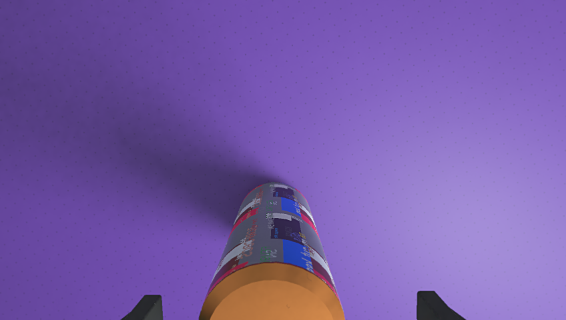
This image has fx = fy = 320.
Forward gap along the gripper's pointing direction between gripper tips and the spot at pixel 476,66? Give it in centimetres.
11.4 cm forward.
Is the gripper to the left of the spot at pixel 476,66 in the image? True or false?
true
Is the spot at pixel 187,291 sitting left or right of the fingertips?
Looks like left.
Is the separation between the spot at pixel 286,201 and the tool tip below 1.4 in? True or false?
false
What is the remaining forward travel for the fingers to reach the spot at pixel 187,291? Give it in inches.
About 4.6 in along the axis.
